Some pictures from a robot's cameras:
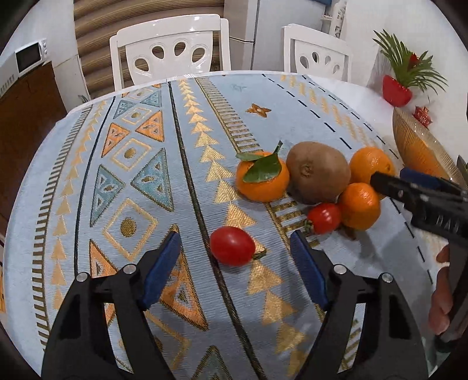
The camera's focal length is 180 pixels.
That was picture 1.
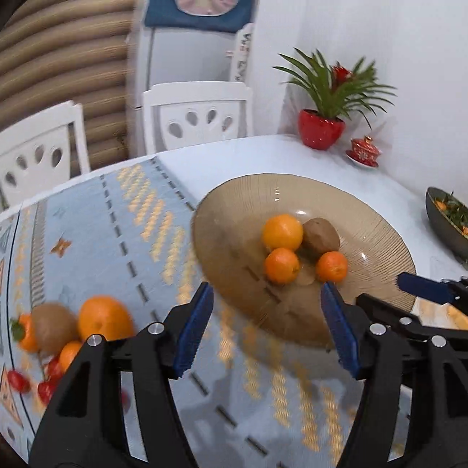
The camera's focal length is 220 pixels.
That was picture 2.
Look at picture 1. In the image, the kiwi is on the right.
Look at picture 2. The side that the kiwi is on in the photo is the right.
